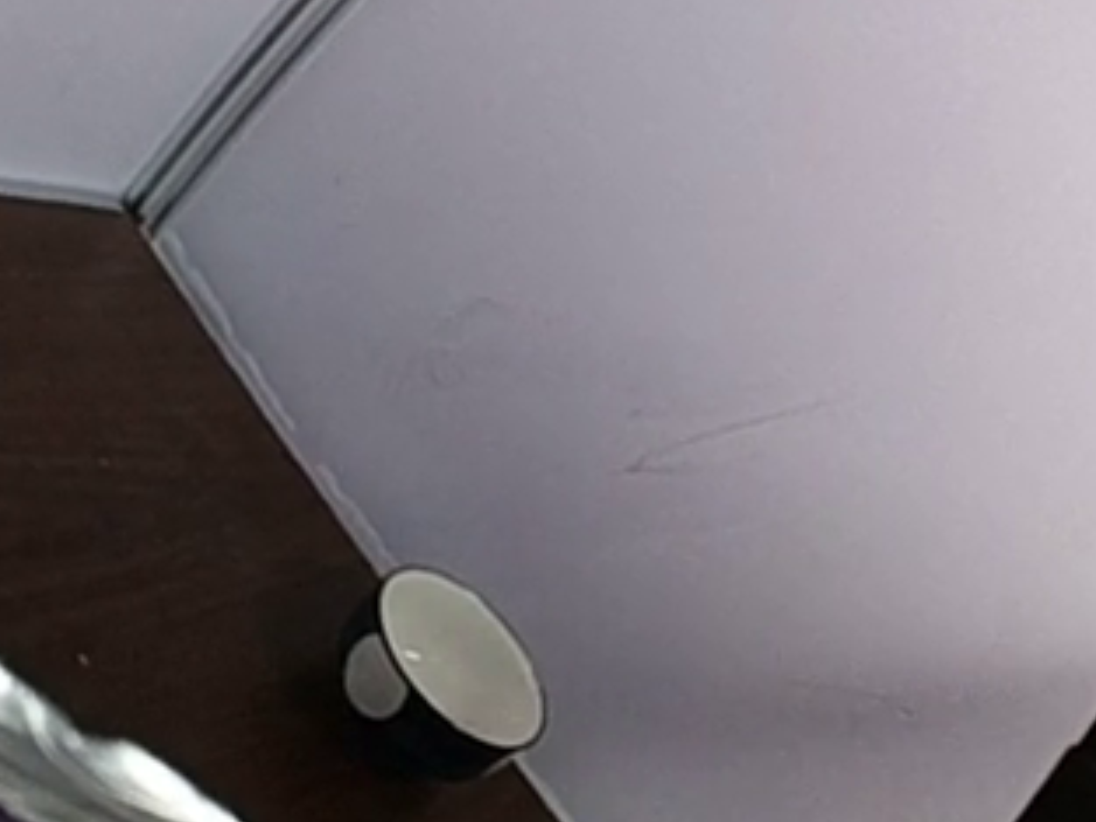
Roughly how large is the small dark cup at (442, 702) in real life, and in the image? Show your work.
Actual size ≈ 10.8 cm
Endpoints: (382, 581), (479, 775)
Apparent size = √((479 − 382)² + (775 − 581)²) = 217 px
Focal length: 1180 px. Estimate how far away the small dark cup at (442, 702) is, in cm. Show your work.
Depth = focal length × actual size ÷ apparent size = 1180 × 10.8 ÷ 217 = 58.7 cm
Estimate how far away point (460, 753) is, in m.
0.56
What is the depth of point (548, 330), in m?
0.72
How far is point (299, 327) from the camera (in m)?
0.80
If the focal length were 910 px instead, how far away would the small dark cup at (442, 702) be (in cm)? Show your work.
Depth = focal length × actual size ÷ apparent size = 910 × 10.8 ÷ 217 = 45.3 cm
